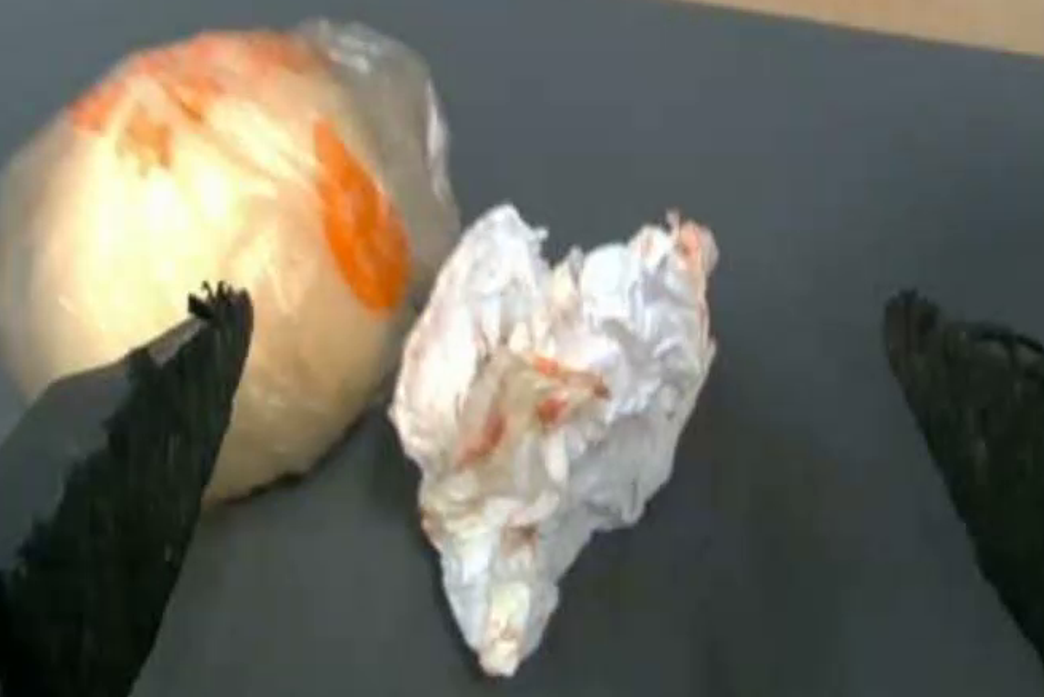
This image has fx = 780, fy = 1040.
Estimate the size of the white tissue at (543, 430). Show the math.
Physical size ≈ 5.9 cm
Edges: (399, 377), (667, 476)
Apparent size = √((667 - 399)² + (476 - 377)²) = 286 px
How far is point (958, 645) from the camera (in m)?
0.16
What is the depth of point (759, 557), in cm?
16.7
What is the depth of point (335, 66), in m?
0.17
